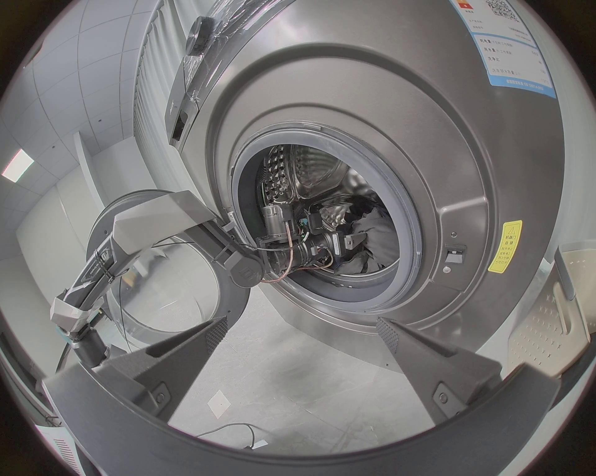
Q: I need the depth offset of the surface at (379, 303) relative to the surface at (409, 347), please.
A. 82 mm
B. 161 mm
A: B.
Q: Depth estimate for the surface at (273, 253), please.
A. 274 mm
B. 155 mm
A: A.
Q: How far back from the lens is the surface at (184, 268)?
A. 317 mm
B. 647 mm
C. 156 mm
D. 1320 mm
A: A.
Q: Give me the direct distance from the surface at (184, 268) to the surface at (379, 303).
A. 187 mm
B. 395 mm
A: B.
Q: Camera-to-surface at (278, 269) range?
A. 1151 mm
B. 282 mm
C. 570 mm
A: B.
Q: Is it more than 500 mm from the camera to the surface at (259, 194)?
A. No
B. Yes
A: A.
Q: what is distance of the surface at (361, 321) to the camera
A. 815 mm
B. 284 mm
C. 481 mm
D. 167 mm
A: B.
